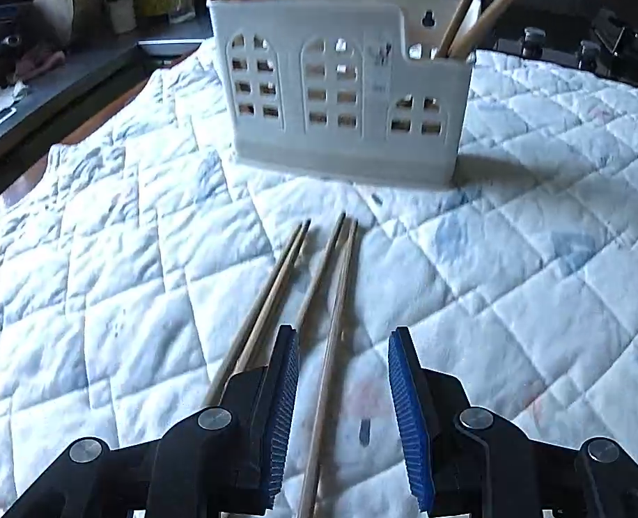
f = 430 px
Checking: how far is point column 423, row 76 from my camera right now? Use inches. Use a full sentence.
From the lens, point column 423, row 76 is about 10.4 inches away.
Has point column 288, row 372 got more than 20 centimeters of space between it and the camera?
No.
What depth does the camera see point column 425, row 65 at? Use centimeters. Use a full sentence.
Relative to the camera, point column 425, row 65 sits at a depth of 25.7 centimeters.
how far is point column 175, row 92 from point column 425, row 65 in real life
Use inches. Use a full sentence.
Point column 425, row 65 and point column 175, row 92 sit about 13.9 inches from each other.
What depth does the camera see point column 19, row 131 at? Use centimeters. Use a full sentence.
Point column 19, row 131 appears at a camera distance of 56.0 centimeters.
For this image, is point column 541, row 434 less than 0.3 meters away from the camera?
Yes.
